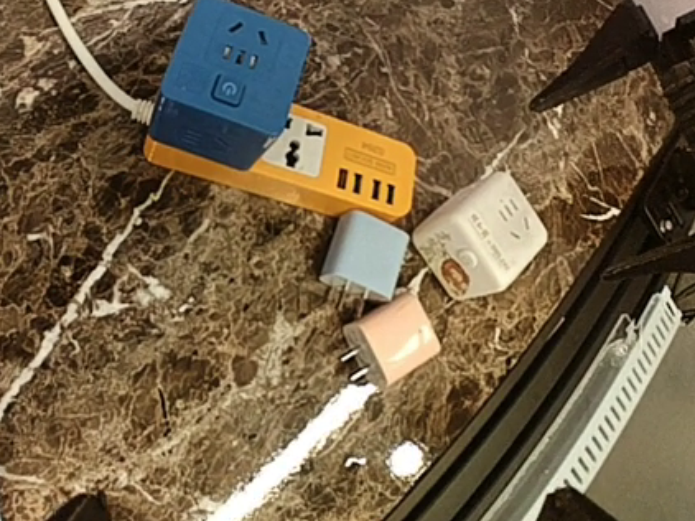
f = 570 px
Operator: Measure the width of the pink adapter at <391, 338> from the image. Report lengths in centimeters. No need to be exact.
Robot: 5 centimeters
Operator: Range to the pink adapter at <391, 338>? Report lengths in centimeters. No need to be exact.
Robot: 32 centimeters
